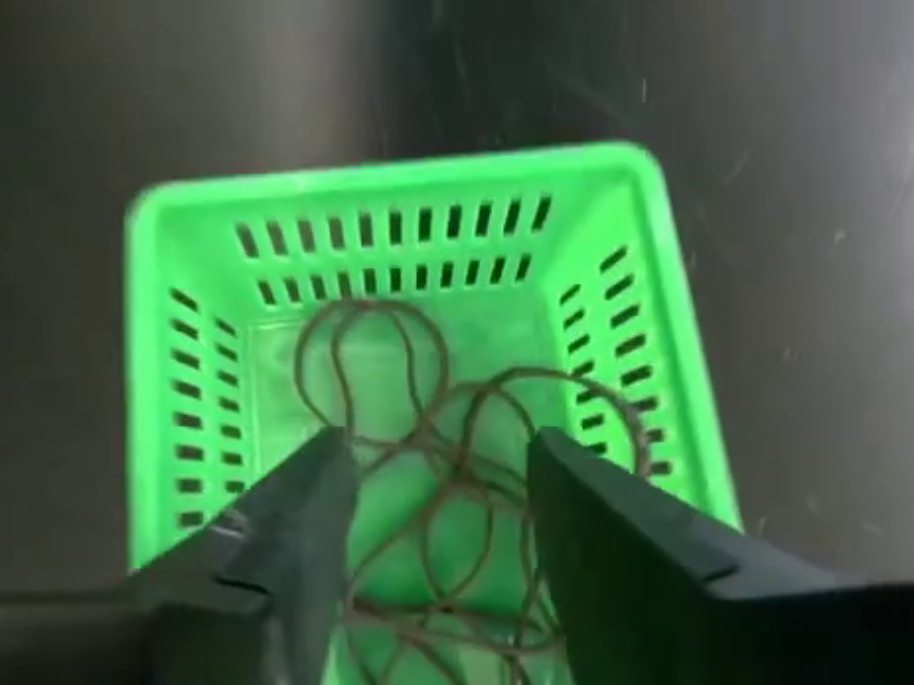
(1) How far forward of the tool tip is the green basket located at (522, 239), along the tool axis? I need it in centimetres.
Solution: 6.7
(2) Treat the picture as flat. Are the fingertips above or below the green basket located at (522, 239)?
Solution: below
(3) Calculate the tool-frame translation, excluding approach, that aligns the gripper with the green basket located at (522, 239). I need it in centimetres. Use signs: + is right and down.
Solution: (2.2, -2.7)
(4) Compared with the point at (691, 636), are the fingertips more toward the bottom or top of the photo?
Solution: top
